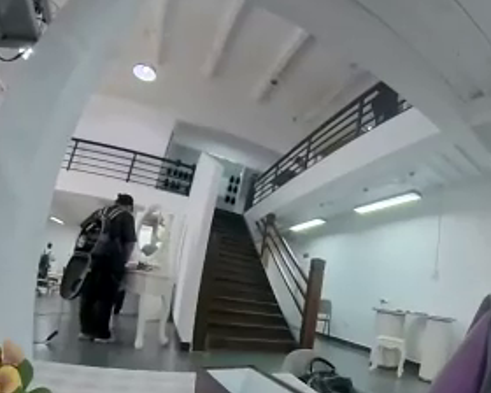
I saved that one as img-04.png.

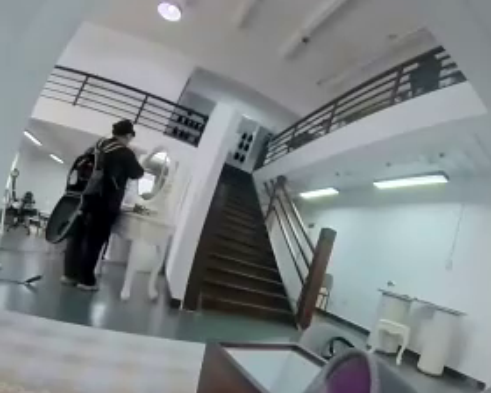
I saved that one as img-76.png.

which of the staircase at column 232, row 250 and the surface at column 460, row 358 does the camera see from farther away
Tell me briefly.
I think the staircase at column 232, row 250.
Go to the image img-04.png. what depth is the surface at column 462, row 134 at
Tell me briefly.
The surface at column 462, row 134 sits about 1.98 m away.
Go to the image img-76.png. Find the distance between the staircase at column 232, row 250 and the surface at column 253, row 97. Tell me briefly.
Around 4.61 m, point to point.
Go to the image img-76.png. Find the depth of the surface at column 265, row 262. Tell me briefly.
3.90 m.
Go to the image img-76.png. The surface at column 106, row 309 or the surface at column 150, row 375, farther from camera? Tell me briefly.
The surface at column 106, row 309 sits farther back.
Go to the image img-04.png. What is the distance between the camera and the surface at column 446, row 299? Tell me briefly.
2.44 m or so.
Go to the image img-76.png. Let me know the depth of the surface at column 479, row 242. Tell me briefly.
About 2.31 m from the camera.
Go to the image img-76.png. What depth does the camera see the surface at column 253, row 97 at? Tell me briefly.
Roughly 7.11 m from the viewpoint.
